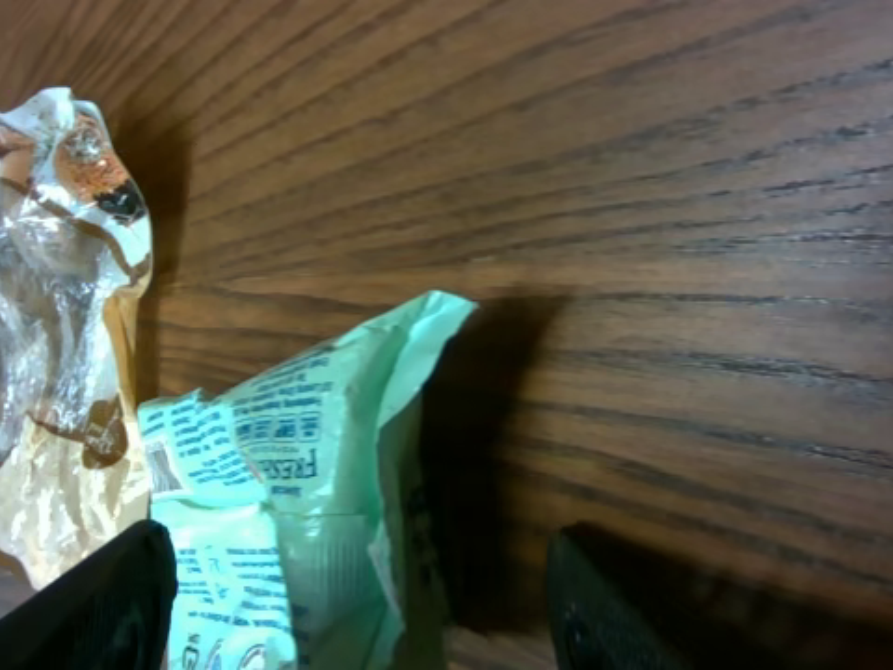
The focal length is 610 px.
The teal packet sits 0.020 m from the gripper's fingertips.
